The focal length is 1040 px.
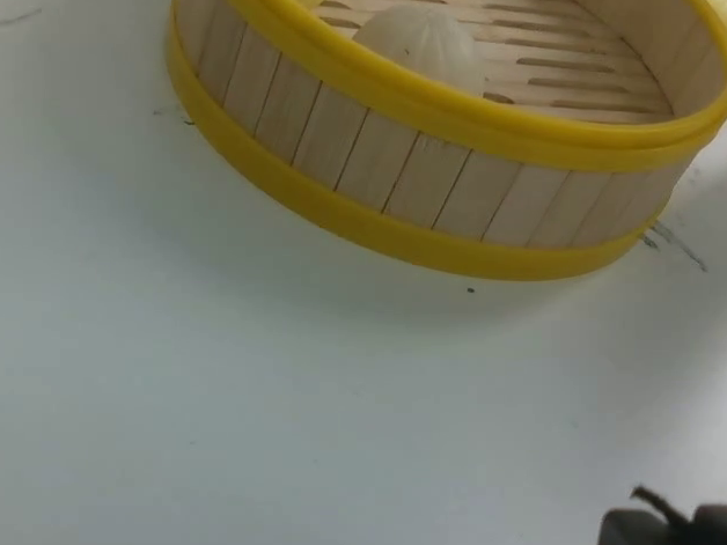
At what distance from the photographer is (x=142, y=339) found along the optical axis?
31.1 centimetres

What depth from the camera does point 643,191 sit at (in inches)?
15.45

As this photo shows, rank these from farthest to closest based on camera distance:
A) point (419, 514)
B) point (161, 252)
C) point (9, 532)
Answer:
point (161, 252), point (419, 514), point (9, 532)

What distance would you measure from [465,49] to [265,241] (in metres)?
0.099

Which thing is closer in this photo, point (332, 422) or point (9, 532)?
point (9, 532)

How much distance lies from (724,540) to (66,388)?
215 millimetres

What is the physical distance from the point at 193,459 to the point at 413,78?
14.2cm

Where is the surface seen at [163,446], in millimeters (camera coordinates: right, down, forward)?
(-55, 48, 285)

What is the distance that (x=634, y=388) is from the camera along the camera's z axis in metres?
0.373

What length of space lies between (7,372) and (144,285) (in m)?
0.057

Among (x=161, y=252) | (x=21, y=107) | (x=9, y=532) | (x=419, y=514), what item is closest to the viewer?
(x=9, y=532)

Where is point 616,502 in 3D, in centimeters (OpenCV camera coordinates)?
(7.8, 7.2, 33.0)

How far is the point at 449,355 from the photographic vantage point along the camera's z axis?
1.157 feet

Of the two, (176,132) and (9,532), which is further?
(176,132)

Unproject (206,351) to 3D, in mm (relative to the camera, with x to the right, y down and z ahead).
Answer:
(-48, 24, 316)

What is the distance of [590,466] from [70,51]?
9.69 inches

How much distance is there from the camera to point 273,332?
1.087ft

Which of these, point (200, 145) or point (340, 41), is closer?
point (340, 41)

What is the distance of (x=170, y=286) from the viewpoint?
1.085ft

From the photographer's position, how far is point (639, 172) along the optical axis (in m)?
0.377

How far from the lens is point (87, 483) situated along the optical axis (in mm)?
268

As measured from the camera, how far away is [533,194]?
14.41 inches

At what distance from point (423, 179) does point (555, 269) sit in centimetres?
7.1
